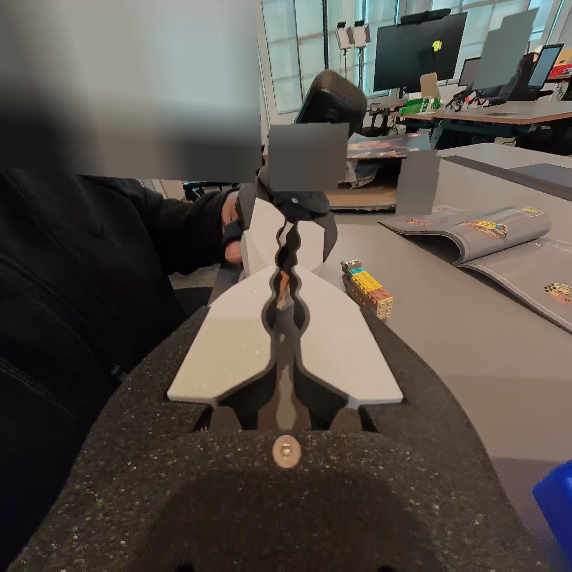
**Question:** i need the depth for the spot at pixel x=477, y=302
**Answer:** 247 millimetres

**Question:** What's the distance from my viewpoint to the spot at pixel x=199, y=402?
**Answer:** 62 millimetres

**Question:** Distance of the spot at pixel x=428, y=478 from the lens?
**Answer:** 46 millimetres

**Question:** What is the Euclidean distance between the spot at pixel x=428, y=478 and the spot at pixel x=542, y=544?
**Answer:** 153 millimetres

